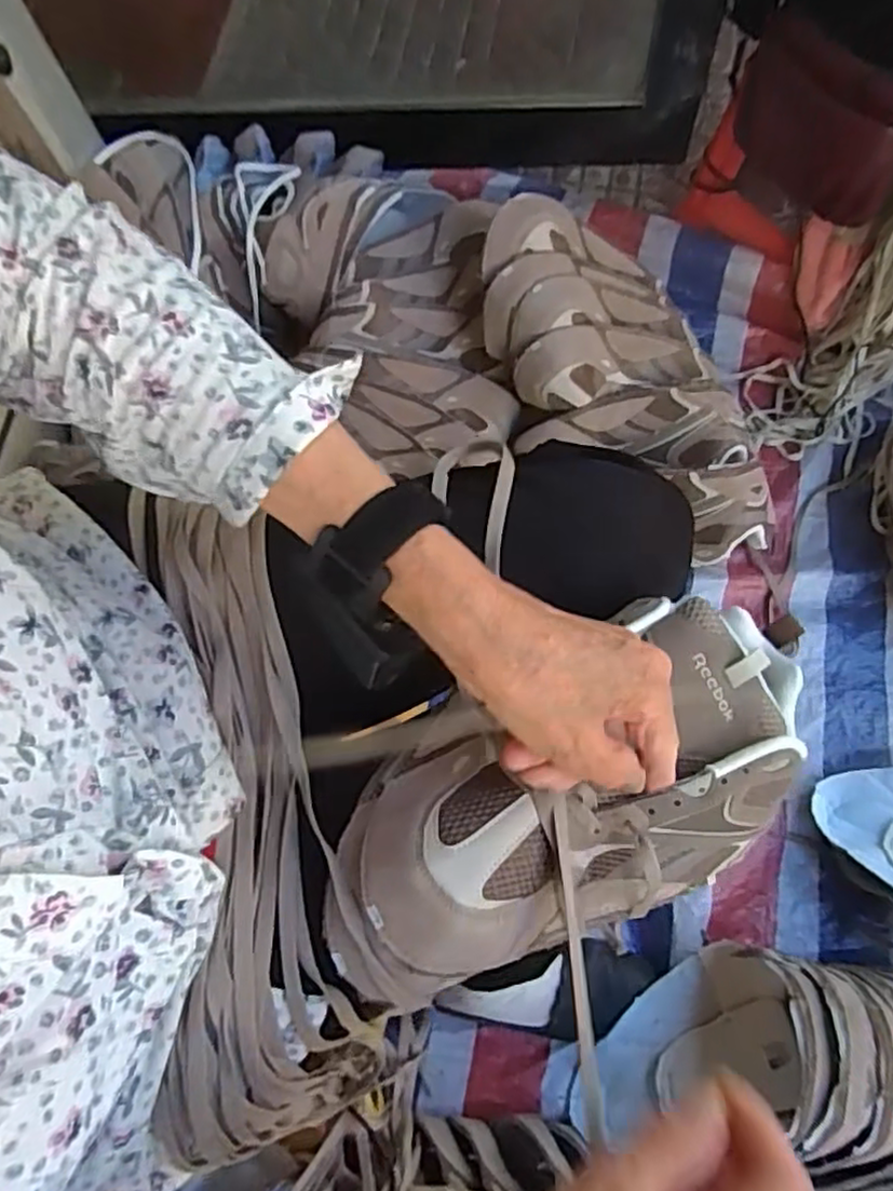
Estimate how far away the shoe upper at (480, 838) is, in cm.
37.5
